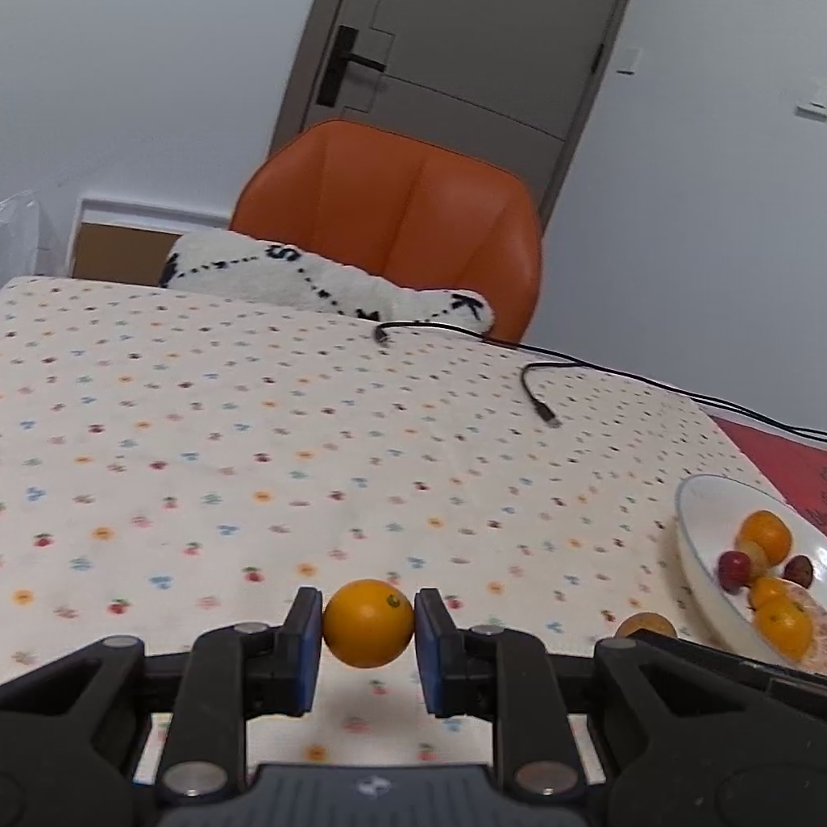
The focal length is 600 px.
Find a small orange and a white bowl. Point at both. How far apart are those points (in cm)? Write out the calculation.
Small orange: at (366, 615), depth ≈ 14.3 cm
White bowl: at (715, 506), depth ≈ 36.5 cm
Gap in the image plane ≈ 23.7 cm
Depth gap = 36.5 - 14.3 = 22.2 cm
Distance = √(gap in the image plane² + depth gap²) = √(23.7² + 22.2²) = 32.5 cm
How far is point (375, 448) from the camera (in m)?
0.35
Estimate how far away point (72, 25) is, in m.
1.11
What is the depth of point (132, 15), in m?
1.14
